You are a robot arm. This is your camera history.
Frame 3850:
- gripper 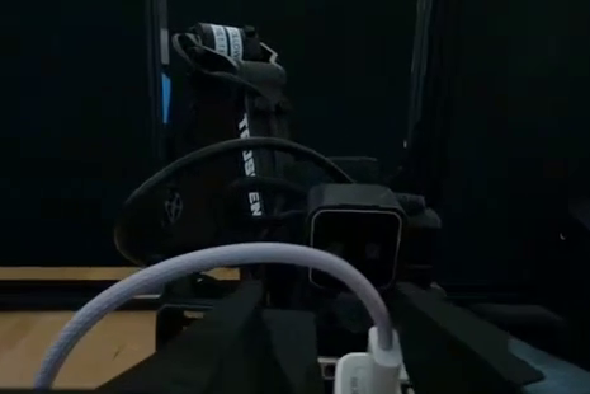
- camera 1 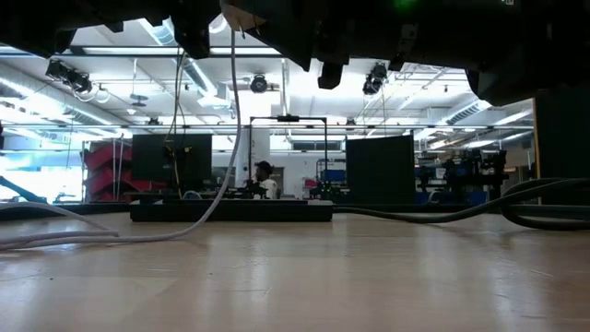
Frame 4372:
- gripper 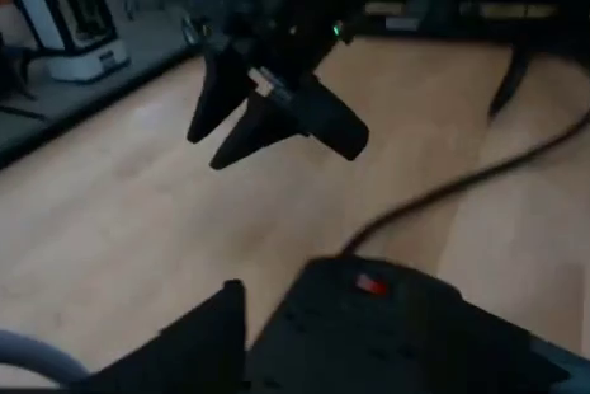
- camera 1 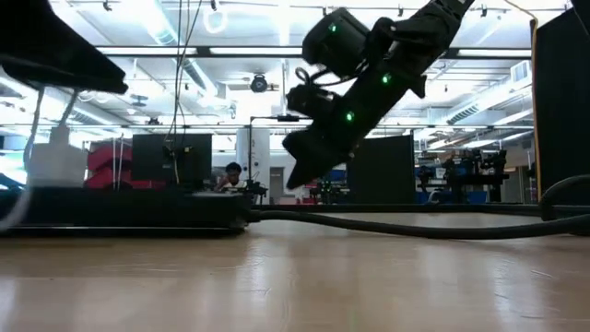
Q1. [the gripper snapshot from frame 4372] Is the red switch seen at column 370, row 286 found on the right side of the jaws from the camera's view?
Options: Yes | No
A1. Yes

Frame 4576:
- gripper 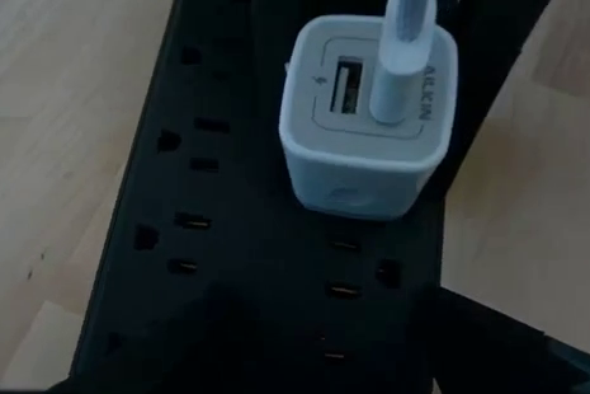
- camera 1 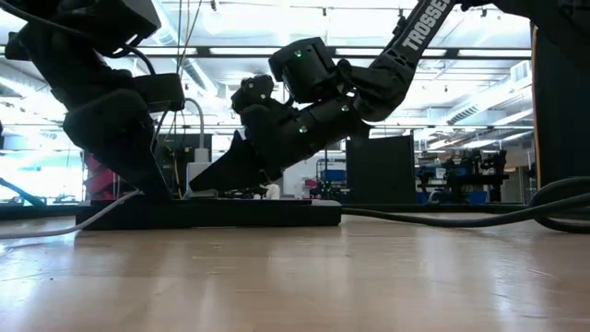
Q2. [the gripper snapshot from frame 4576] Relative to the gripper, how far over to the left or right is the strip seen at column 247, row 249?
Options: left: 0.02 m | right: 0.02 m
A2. left: 0.02 m

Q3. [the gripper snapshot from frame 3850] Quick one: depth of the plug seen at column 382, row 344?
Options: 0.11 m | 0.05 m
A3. 0.11 m

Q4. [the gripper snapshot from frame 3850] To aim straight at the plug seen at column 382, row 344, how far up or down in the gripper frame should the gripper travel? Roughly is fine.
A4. down: 0.01 m

